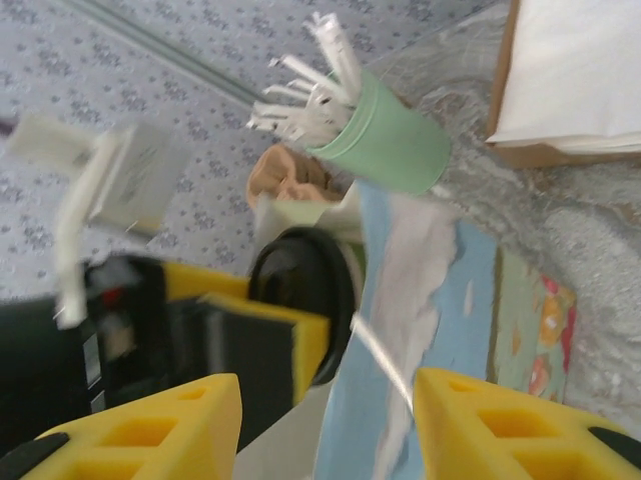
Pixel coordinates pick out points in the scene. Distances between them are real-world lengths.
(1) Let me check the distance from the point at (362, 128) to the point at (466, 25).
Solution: roughly 266 mm
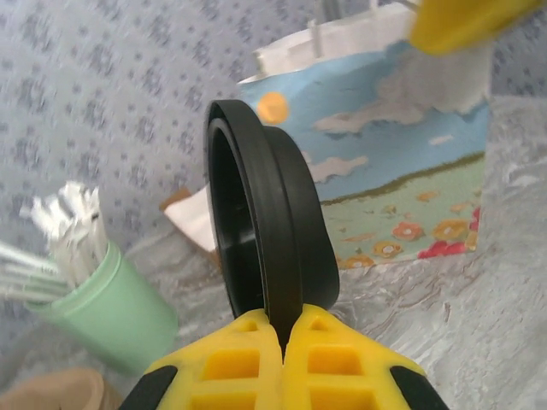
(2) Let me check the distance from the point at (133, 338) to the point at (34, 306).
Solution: roughly 112 mm
